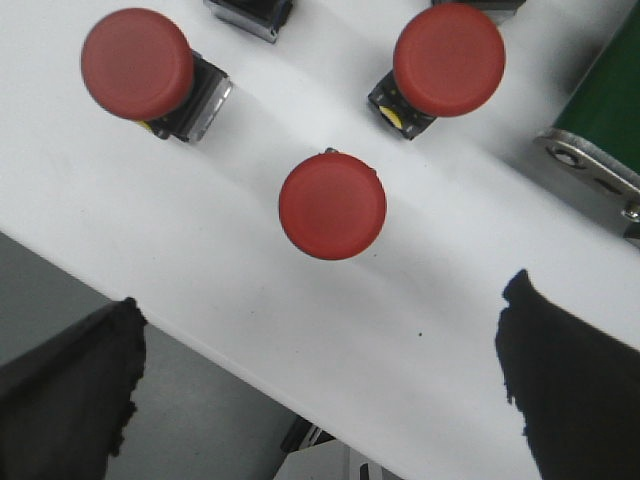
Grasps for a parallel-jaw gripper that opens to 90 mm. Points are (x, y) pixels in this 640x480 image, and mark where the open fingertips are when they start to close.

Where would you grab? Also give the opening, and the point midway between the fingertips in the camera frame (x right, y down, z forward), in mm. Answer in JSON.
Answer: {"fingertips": [[269, 247], [390, 159]], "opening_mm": 61, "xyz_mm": [4, -6, 201]}

